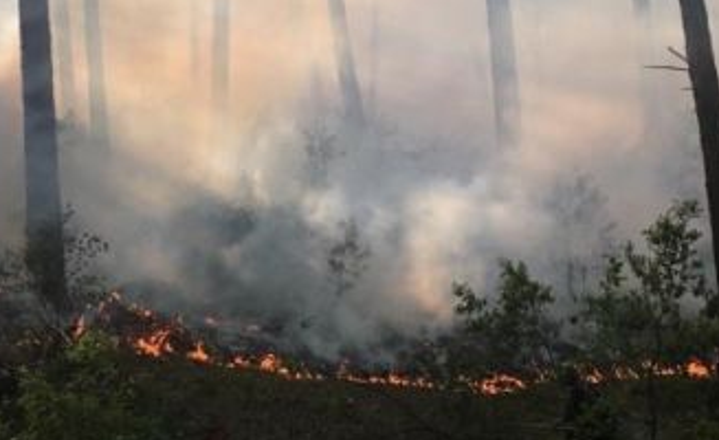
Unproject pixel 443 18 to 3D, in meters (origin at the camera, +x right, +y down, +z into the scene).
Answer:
(2.80, -6.82, 41.85)

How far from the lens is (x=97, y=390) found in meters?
8.43

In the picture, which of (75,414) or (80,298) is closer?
(75,414)

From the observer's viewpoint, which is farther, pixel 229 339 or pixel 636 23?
pixel 636 23

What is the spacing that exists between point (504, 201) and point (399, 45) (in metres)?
22.2

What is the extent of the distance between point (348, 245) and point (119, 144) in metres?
11.6

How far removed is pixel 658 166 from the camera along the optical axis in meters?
29.1

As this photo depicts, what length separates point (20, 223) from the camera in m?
20.9

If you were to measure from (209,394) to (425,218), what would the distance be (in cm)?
891

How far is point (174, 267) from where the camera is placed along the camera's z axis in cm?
1897

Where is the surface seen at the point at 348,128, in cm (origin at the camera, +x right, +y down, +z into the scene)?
(-29, -229, 3083)

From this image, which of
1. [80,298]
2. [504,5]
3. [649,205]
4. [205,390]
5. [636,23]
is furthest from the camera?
[636,23]

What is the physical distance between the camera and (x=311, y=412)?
12.0 metres

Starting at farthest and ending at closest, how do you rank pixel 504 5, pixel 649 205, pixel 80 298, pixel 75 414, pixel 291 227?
1. pixel 504 5
2. pixel 649 205
3. pixel 291 227
4. pixel 80 298
5. pixel 75 414

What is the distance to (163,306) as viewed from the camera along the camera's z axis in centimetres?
1774

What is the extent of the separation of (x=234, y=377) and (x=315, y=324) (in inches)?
158

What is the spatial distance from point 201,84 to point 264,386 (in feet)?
92.0

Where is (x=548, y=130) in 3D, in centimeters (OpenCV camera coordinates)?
(476, -225, 3141)

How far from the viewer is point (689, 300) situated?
19.5m

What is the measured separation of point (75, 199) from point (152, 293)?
4959 millimetres

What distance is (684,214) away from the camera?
7424 millimetres

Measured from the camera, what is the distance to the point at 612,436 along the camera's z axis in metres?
7.24
